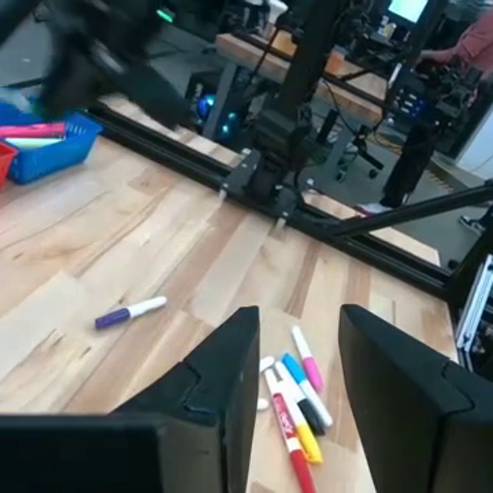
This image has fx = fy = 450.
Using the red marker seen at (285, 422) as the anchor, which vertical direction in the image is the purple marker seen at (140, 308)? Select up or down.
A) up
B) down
A) up
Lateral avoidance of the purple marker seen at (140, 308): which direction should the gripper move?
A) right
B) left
A) right
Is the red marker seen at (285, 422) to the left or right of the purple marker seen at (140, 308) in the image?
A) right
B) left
A) right
